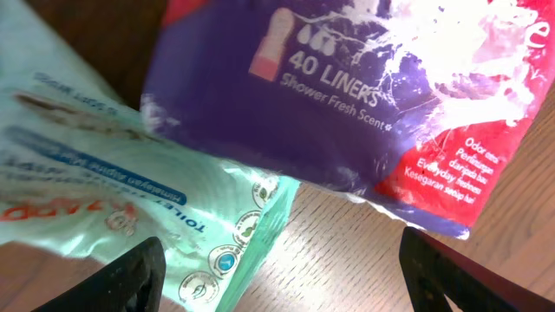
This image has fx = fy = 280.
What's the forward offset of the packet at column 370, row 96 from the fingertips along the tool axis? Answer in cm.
1.5 centimeters

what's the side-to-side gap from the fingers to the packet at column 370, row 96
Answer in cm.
3.0 centimeters to the right

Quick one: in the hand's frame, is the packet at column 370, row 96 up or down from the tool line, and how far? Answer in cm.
5.1 centimeters up

